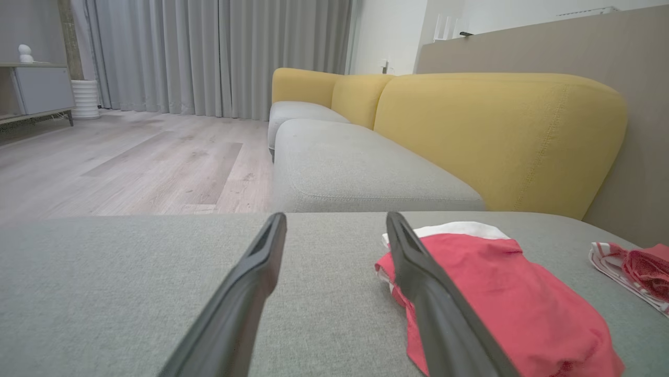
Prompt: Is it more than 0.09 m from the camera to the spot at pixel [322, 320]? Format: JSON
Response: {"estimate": true}

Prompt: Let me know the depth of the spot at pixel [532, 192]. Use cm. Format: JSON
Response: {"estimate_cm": 65.8}

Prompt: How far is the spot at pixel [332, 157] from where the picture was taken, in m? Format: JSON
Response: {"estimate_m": 0.745}

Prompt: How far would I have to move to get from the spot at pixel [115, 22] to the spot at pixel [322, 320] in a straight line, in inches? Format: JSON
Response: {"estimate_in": 157.2}

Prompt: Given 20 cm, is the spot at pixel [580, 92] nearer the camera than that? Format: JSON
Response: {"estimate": false}

